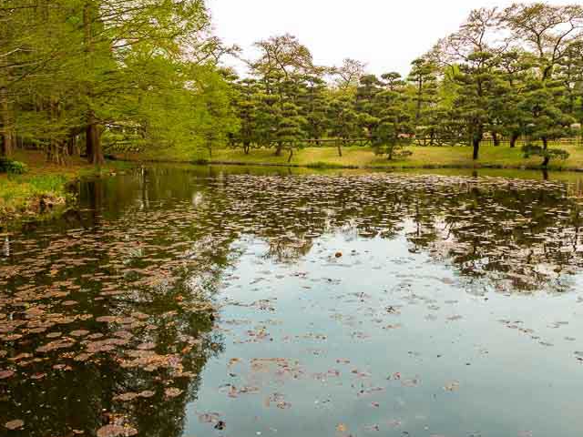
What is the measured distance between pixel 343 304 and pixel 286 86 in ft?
159

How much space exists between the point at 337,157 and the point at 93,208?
3147cm

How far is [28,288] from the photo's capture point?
7.48m

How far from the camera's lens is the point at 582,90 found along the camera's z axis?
42.6 metres

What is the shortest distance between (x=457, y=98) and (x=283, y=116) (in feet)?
56.7

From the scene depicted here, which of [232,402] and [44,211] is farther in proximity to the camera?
[44,211]

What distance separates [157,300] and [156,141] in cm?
2979

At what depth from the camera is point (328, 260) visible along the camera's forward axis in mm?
9609

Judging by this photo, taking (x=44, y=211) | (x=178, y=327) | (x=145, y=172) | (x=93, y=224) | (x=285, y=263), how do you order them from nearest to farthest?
(x=178, y=327) < (x=285, y=263) < (x=93, y=224) < (x=44, y=211) < (x=145, y=172)

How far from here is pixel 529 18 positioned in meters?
43.9

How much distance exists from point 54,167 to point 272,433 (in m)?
27.4

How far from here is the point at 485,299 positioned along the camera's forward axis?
715 centimetres

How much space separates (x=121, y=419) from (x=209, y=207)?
13140 mm

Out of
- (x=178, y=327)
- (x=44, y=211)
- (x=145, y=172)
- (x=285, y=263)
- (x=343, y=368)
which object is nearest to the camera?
(x=343, y=368)

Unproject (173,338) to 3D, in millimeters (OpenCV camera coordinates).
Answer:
(-1486, 1511, 5740)

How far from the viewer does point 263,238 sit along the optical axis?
11675mm

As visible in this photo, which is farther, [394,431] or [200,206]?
[200,206]

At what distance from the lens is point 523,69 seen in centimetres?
4334

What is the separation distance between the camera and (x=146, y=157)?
165 ft

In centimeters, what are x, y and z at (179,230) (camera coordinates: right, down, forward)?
(-303, 33, 1236)

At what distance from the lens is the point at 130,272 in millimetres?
8403

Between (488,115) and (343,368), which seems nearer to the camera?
(343,368)

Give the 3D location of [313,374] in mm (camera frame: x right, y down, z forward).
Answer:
(243, 1694, 4900)
